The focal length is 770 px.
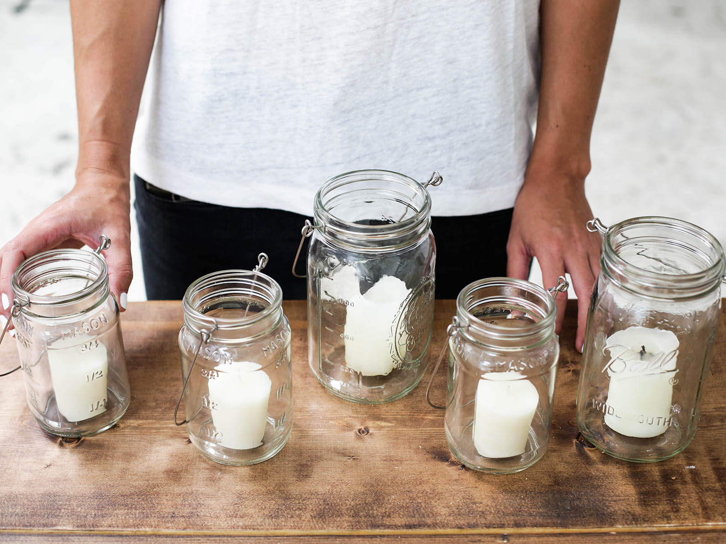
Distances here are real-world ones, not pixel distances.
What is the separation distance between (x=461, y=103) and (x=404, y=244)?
310 mm

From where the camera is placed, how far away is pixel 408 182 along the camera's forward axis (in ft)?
2.75

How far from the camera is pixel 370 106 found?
3.29 feet

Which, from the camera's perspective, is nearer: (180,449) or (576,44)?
(180,449)

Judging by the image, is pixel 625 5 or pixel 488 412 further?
pixel 625 5

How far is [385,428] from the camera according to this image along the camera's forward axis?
2.68 feet

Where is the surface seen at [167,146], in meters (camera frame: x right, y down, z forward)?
(-0.27, -0.17, 1.08)

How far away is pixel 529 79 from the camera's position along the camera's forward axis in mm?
1079

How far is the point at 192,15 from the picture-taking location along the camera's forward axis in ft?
3.19

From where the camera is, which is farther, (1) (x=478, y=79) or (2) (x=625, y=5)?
(2) (x=625, y=5)

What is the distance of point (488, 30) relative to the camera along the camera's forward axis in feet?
3.17

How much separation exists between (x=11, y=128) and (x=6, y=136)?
6 cm

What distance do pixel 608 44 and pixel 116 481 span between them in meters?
0.82

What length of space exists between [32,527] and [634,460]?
0.58 m

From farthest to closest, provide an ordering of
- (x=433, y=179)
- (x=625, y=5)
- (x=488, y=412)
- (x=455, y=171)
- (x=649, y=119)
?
(x=625, y=5)
(x=649, y=119)
(x=455, y=171)
(x=433, y=179)
(x=488, y=412)

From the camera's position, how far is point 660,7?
12.4 ft

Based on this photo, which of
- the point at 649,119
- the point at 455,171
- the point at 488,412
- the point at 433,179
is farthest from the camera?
the point at 649,119

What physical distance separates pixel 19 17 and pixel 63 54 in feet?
1.46

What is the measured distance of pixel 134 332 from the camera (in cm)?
95

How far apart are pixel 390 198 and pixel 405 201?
0.7 inches

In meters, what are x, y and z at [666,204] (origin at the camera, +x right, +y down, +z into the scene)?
(1.07, -0.24, 2.71)

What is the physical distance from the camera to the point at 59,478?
75 centimetres

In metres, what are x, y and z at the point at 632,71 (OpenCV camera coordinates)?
(1.19, -0.89, 3.40)
